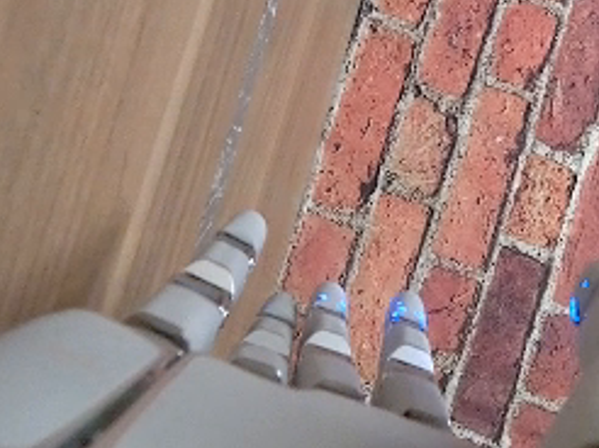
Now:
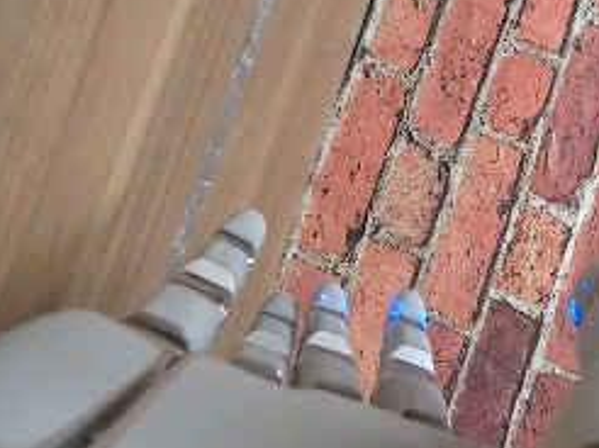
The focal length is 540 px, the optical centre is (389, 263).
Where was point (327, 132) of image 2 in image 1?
[337, 88]
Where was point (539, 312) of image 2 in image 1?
[547, 256]
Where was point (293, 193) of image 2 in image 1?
[308, 148]
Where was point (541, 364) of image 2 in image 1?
[551, 305]
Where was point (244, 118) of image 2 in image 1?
[268, 67]
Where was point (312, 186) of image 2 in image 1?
[325, 142]
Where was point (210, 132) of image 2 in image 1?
[241, 79]
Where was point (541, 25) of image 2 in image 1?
out of view
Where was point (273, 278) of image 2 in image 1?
[292, 232]
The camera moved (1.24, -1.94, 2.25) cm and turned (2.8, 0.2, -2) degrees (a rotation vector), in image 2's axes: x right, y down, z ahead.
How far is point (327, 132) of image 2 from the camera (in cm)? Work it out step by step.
In image 1: (337, 88)
Lens distortion: small, but non-square pixels can throw off triangulation
Depth by eye ≈ 55.4 cm
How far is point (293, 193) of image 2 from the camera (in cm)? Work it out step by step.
In image 1: (308, 148)
Lens distortion: small, but non-square pixels can throw off triangulation
Depth by eye ≈ 49.9 cm
